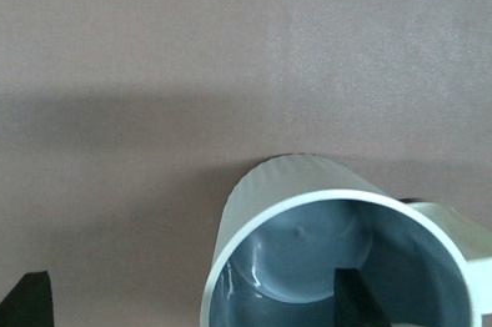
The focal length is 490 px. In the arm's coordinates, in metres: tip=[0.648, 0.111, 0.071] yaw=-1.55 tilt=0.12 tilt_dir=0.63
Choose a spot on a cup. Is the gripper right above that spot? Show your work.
Cup: at (304, 220)
Going straight down, the gripper lands at: (211, 224)
Error right in the picture: about 0.044 m
Error up in the picture: about 0.004 m
Picture right, in the arm's axes = (cos(yaw), sin(yaw)) = (cos(-1.55), sin(-1.55)) = (0.021, -1.000)
Picture up, in the arm's axes = (-sin(yaw), cos(yaw)) = (1.000, 0.021)
Move = error right * picture right + error up * picture up = 0.044 * (0.021, -1.000) + 0.004 * (1.000, 0.021) = (0.005, -0.044) m
New position = tip + move = (0.648, 0.111) + (0.005, -0.044) = (0.653, 0.067) m
Distance to move = sqrt(0.005^2 + (-0.044)^2) = 0.044 m
Lined up (within 0.02 m)? 0.044 >= 0.02, so no
